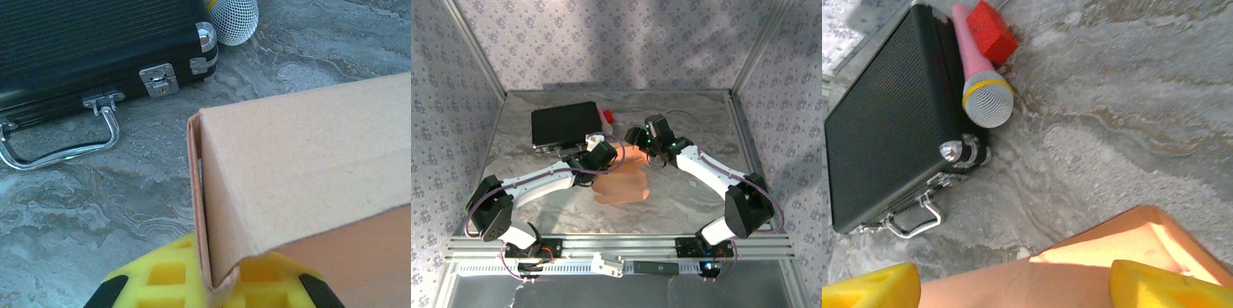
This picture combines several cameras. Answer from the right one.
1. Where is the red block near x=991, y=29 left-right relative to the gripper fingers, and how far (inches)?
left: 0.8 inches
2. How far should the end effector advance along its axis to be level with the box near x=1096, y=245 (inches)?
0.4 inches
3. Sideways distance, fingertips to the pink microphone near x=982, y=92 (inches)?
left: 1.1 inches
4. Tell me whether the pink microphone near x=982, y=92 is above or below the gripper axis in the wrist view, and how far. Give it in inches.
up: 1.1 inches
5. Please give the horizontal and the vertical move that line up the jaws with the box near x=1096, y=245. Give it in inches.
right: 1.2 inches, up: 0.1 inches
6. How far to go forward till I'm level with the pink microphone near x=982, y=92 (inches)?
7.8 inches
